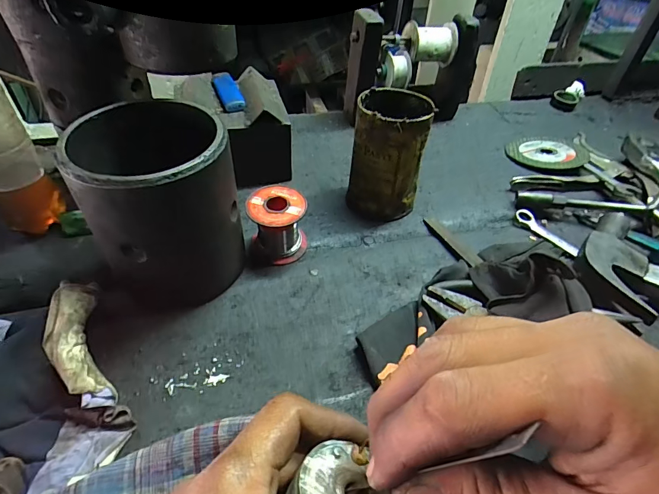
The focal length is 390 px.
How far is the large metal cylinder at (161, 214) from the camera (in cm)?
31.6
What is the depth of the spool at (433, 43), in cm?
51.7
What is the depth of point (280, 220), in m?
0.34
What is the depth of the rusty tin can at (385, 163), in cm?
40.7
